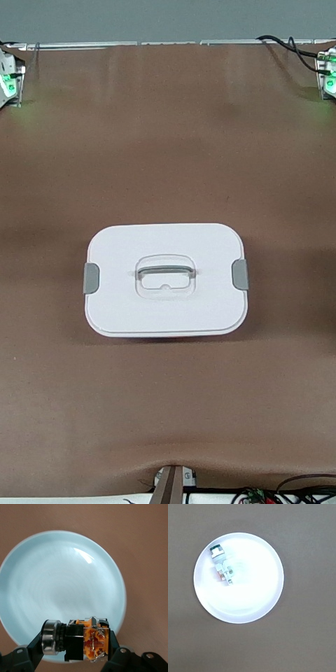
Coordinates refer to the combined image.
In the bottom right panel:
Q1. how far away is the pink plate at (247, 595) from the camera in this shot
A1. 59.9 centimetres.

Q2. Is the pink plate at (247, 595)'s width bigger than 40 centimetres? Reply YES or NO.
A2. NO.

